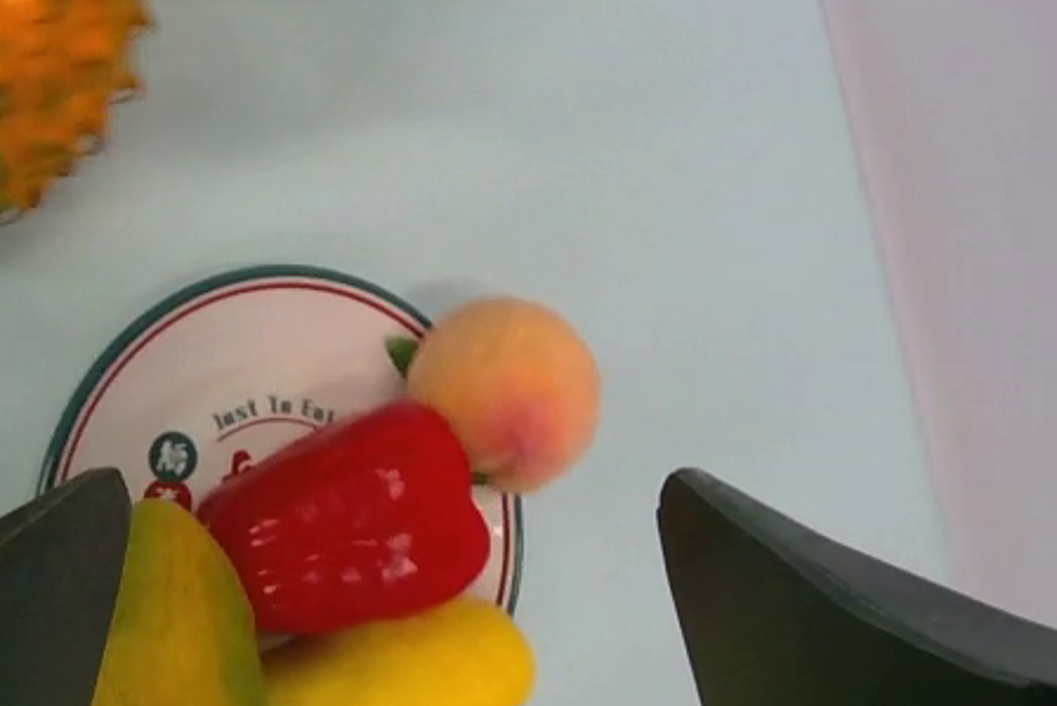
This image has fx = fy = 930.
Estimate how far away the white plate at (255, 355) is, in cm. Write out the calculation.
Actual span ≈ 14.5 cm
Opposite edges: (40, 477), (384, 291)
Apparent span = √((384 − 40)² + (477 − 291)²) = 391 px
Distance from the camera = focal length × actual span / apparent span = 930 × 14.5 / 391 = 34.5 cm
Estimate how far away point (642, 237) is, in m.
0.483
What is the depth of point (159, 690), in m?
0.248
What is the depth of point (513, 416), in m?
0.319
